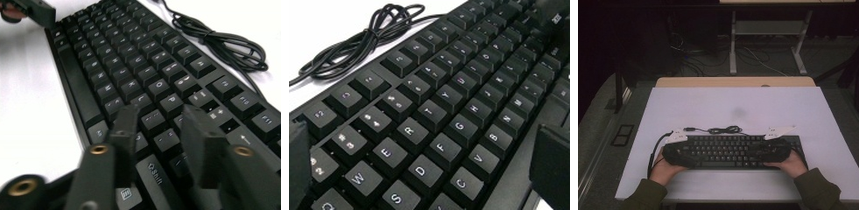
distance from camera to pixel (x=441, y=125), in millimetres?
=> 152
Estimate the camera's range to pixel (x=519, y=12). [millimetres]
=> 267
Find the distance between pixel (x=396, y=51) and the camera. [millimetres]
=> 178
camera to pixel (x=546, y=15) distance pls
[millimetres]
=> 224
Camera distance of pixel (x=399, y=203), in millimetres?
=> 114
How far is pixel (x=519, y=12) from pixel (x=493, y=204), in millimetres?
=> 203
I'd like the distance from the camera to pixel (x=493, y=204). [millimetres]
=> 128
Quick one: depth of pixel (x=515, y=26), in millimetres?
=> 243
